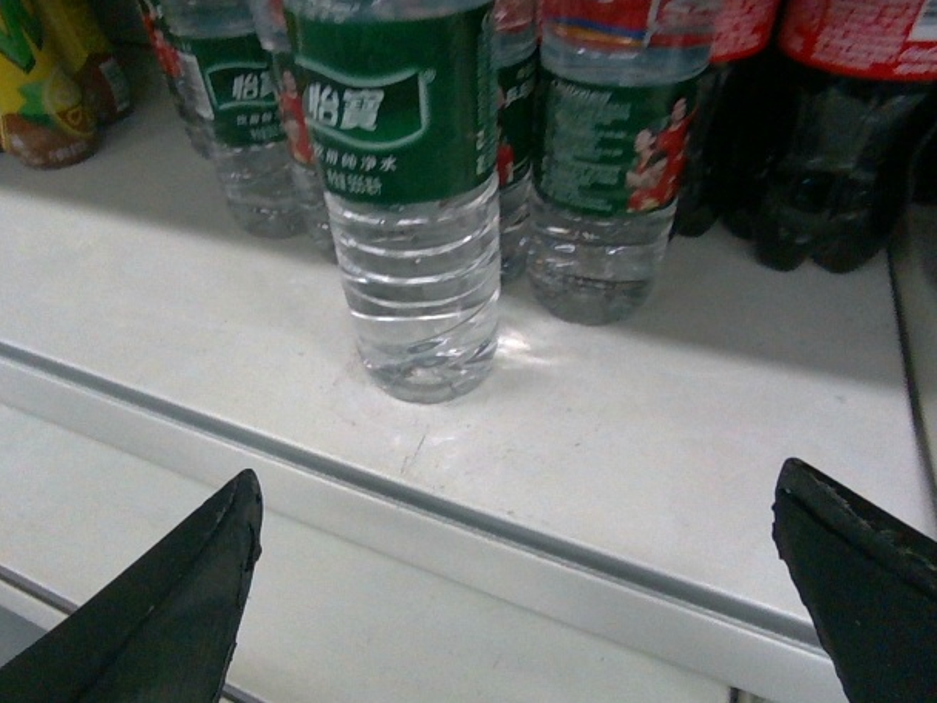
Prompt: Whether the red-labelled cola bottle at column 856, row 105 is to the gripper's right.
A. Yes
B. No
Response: A.

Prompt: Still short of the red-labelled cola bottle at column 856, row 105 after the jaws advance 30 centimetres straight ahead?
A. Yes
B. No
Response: B.

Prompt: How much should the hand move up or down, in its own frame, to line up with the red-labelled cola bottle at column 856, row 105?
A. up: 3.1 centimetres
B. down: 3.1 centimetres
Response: A.

